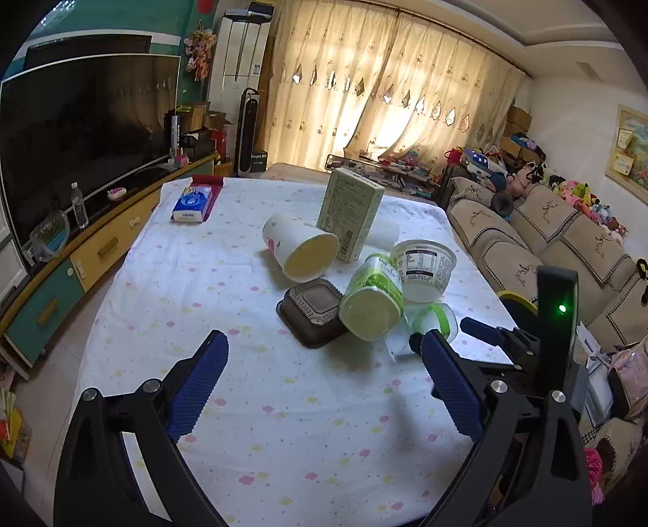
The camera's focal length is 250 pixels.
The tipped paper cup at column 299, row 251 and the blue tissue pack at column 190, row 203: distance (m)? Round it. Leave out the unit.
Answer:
0.23
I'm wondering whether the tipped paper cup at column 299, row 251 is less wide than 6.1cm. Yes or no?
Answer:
no
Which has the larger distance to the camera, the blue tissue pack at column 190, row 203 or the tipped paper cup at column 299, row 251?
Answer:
blue tissue pack
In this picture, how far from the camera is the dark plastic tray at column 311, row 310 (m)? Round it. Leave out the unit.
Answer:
0.25
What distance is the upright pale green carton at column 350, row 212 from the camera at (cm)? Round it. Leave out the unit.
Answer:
33
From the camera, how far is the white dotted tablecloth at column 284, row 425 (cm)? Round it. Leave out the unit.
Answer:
18
